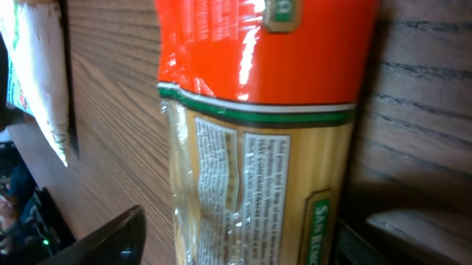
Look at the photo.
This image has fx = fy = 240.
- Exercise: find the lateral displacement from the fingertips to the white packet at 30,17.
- left by 0.180 m
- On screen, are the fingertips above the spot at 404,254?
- yes
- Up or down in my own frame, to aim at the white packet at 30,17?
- up
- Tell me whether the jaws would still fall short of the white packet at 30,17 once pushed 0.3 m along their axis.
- no
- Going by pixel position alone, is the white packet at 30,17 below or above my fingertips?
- above
